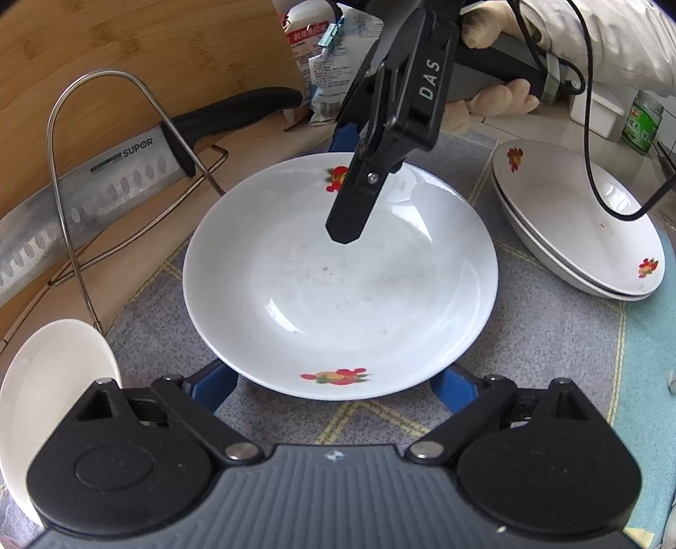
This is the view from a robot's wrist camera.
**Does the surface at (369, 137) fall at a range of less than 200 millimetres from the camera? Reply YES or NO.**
YES

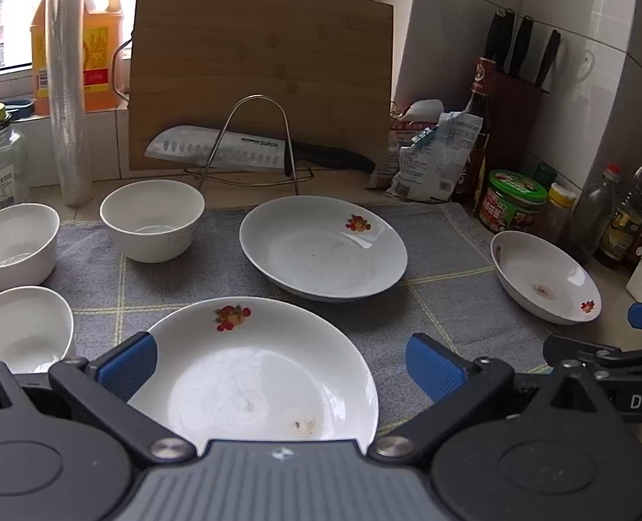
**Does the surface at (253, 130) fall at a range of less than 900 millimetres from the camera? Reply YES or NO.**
YES

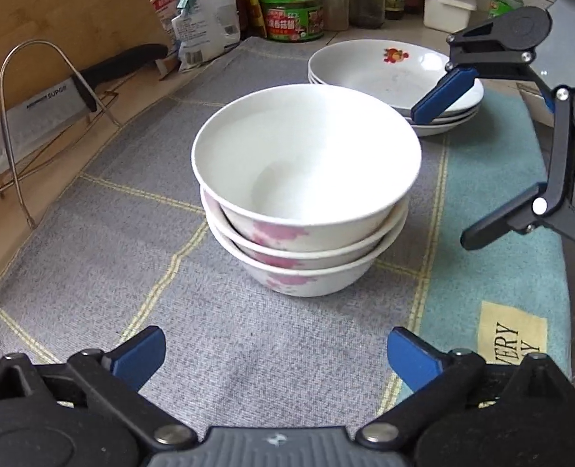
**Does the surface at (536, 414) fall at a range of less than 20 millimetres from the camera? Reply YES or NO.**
NO

